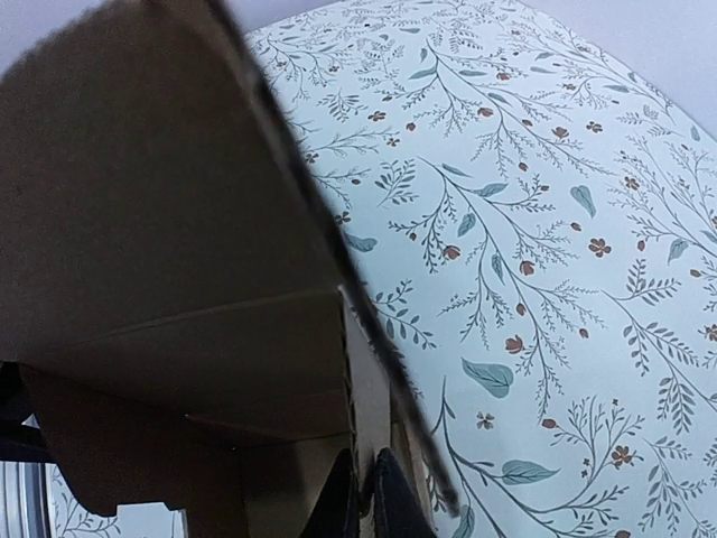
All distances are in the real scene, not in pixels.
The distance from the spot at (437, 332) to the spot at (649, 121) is 31.3 cm.
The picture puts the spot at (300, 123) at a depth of 37.3 cm.
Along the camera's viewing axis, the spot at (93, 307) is 7.2 cm out.
